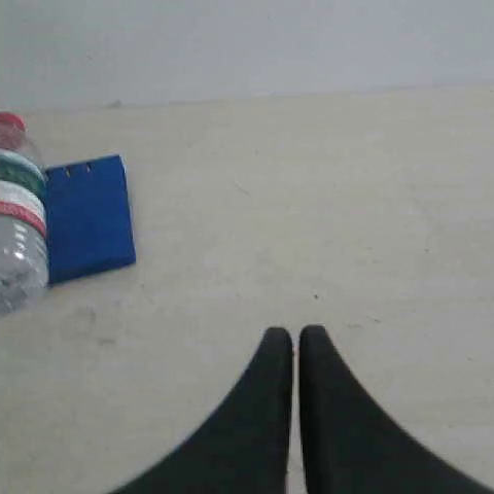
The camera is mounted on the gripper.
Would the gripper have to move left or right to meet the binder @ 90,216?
Left.
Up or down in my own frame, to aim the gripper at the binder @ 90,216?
Down.
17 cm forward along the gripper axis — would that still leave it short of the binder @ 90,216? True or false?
True.
